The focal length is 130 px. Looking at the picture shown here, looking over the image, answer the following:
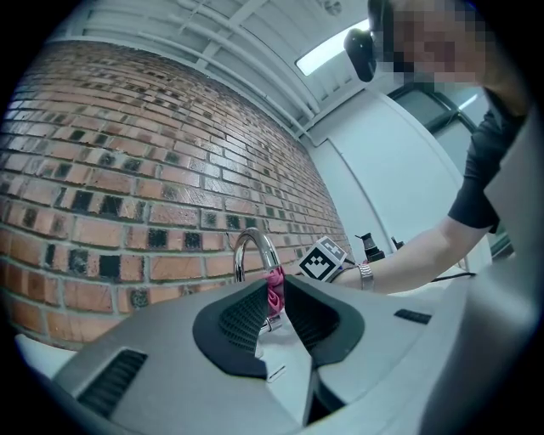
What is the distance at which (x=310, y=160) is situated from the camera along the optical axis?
1.63 metres

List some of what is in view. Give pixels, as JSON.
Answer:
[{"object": "white ceiling", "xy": [212, 25]}, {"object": "strip light", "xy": [327, 53]}]

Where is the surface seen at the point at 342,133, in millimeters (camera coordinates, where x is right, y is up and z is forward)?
(936, 1105, 1424)

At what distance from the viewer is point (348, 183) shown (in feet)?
4.50

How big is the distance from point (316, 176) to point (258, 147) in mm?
939

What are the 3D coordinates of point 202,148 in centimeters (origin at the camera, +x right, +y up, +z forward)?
(-25.5, 24.6, 39.9)

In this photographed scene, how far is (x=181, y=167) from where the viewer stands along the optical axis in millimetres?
316

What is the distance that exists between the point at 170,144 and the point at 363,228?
1616mm

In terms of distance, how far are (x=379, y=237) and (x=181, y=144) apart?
1.65 metres

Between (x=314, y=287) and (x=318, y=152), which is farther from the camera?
(x=318, y=152)

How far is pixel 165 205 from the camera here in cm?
25.2

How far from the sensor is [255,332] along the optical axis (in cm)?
8.3

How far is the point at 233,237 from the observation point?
0.36m

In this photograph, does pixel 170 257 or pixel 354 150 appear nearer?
pixel 170 257

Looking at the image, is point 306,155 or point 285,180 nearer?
point 285,180

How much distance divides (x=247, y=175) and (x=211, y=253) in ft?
1.16

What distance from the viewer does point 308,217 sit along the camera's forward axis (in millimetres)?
787

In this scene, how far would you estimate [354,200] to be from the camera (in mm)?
1311
